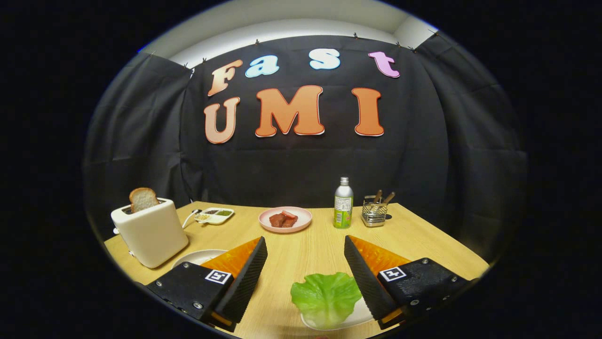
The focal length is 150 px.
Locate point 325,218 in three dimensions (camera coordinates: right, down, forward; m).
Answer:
(0.085, 0.203, 0.620)

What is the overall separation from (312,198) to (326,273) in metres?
0.562

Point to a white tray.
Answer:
(357, 316)

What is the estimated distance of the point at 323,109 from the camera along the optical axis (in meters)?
0.728

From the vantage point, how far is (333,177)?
2.611 ft

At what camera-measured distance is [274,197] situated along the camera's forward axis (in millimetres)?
867

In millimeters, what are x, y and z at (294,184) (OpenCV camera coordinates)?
(-58, 52, 836)

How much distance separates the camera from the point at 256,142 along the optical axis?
82.4 cm

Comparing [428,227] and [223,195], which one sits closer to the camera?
[428,227]

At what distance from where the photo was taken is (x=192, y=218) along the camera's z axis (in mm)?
534

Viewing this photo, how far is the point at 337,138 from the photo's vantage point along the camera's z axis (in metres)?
0.752

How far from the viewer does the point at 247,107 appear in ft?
2.594

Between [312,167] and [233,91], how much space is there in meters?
0.778

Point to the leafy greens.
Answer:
(325, 297)

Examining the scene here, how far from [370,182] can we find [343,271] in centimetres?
58.9

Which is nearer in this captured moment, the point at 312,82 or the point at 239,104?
the point at 312,82

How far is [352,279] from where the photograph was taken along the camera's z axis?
248 mm

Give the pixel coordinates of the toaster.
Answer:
(150, 231)

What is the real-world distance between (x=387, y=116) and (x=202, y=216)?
1056mm

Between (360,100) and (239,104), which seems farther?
(239,104)

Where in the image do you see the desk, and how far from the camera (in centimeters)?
[305, 249], 39.4 centimeters
